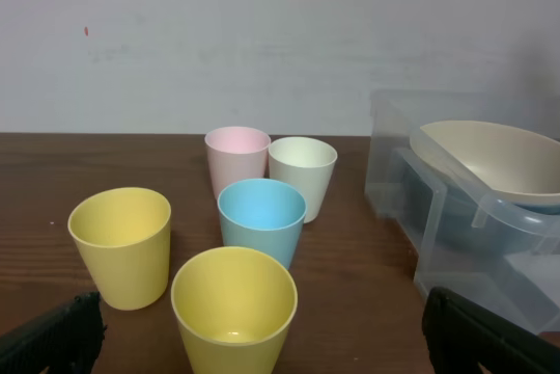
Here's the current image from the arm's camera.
<question>After img = np.fliplr(img), which side of the yellow cup located at (119, 222) is the blue cup located at (261, 206) on, right or left?</question>
<answer>left</answer>
<question>Pushing the yellow cup located at (119, 222) away from the blue cup located at (261, 206): left or right, camera view?</question>
<answer>left</answer>
